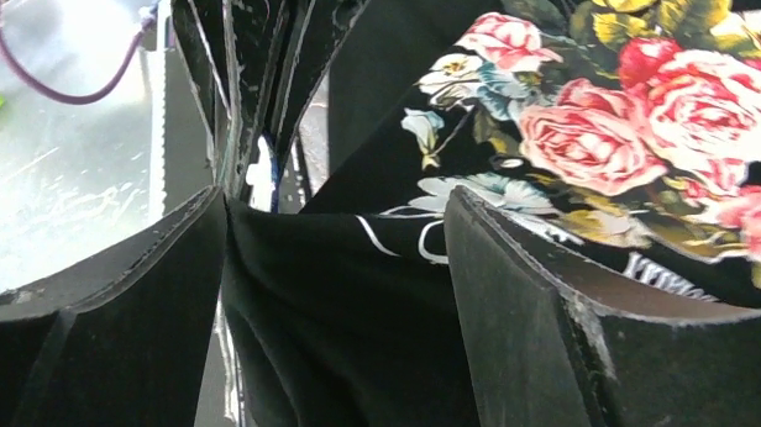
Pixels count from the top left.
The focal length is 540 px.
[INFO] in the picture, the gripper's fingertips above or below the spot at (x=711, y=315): above
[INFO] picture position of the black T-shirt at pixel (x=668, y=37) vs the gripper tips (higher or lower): higher
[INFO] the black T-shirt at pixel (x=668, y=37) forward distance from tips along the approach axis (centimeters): 12.2
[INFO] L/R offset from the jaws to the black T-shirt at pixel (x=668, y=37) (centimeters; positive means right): 16.4
